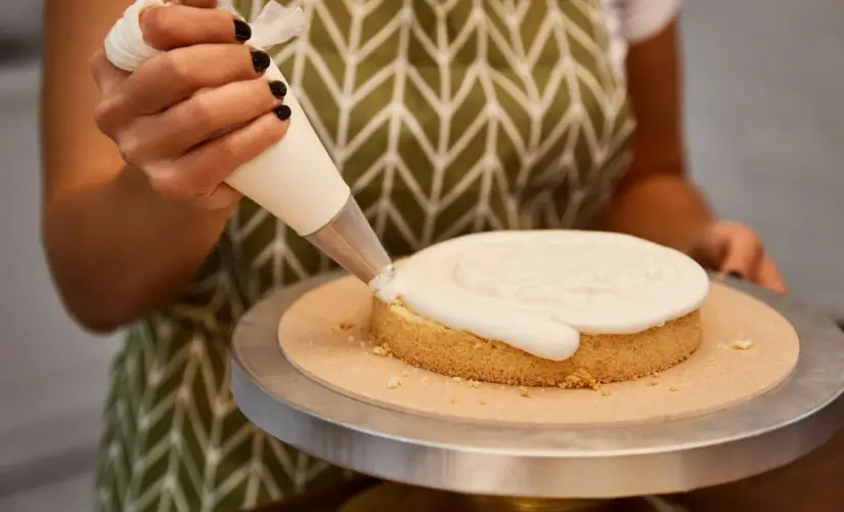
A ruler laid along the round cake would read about 175mm.
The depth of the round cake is 780mm.
